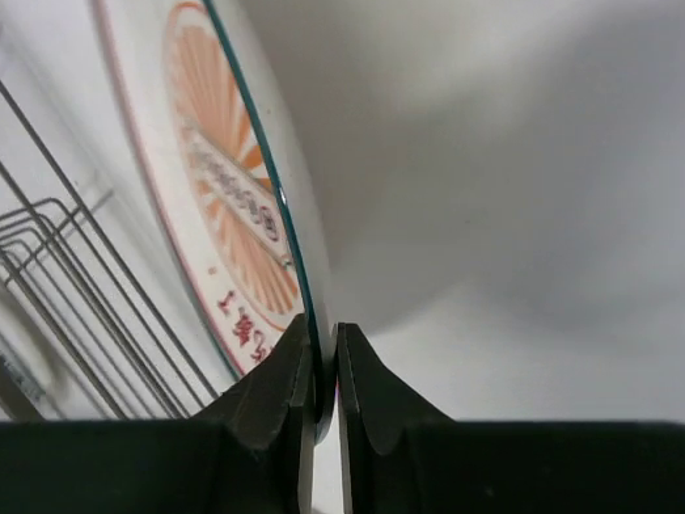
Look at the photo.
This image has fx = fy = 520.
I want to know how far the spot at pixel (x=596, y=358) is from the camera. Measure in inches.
roughly 7.0 inches
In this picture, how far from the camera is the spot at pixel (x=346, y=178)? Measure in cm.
roughly 19.9 centimetres
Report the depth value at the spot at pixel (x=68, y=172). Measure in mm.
roughly 317 millimetres
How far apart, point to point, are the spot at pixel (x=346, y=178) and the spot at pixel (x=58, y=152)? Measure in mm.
roughly 213 millimetres
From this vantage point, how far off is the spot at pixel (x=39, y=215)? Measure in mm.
roughly 369 millimetres
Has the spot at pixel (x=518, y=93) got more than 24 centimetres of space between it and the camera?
no
